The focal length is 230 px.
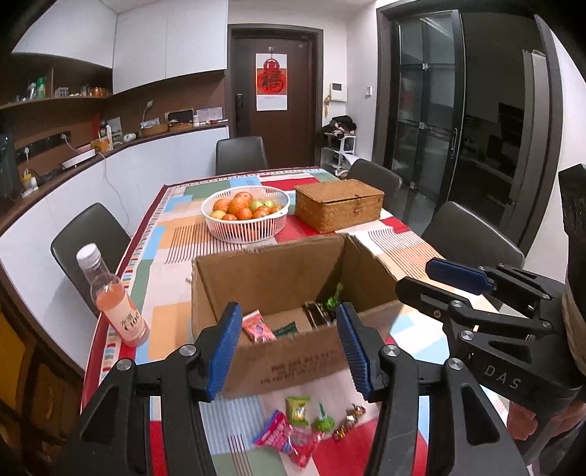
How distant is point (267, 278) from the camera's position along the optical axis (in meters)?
0.34

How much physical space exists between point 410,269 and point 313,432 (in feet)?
1.40

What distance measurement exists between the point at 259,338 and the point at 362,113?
223.0 cm

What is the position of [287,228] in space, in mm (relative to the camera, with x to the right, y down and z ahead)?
(-15, -28, 655)

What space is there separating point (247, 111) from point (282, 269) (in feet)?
7.45

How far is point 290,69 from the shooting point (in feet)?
6.41

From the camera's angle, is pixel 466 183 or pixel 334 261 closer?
pixel 334 261

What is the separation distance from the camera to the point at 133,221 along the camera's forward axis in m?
1.53

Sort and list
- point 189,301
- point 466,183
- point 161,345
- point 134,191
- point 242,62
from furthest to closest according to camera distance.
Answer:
point 242,62 > point 134,191 > point 466,183 > point 189,301 > point 161,345

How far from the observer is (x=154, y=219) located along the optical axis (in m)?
0.71

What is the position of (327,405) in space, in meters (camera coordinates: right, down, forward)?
(0.050, 0.229, 0.249)

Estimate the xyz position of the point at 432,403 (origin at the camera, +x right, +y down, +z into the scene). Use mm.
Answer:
(55, 63, 58)

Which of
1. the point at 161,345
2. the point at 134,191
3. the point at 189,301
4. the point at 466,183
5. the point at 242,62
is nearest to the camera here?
the point at 161,345

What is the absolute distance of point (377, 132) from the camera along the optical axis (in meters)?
1.77

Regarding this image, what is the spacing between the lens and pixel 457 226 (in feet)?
1.98

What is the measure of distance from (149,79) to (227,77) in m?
0.74

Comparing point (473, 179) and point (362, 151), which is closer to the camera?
point (473, 179)

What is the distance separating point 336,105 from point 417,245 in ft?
6.99

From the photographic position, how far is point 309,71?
6.568 ft

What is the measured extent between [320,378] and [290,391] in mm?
49

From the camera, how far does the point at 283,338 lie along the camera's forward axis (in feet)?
0.62

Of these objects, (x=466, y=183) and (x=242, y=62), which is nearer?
(x=466, y=183)

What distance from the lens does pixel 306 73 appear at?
2024mm
